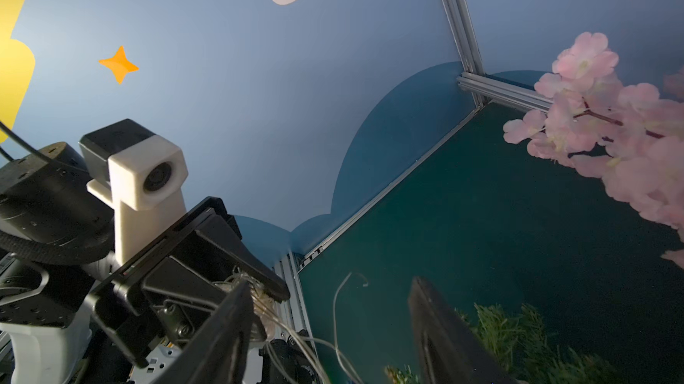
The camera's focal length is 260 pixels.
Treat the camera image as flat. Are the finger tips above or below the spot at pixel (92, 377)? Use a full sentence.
In the camera image, the finger tips are above the spot at pixel (92, 377).
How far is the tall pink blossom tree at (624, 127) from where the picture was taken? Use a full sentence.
The distance from the camera to the tall pink blossom tree at (624, 127) comes out to 0.211 m.
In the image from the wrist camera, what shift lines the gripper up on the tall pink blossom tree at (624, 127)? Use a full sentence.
In the plane at right angles to the fingers, the tool must move to align with the tall pink blossom tree at (624, 127) by 0.244 m to the right and 0.011 m up.
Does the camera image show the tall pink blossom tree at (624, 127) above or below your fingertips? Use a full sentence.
The tall pink blossom tree at (624, 127) appears above the fingertips in the camera image.
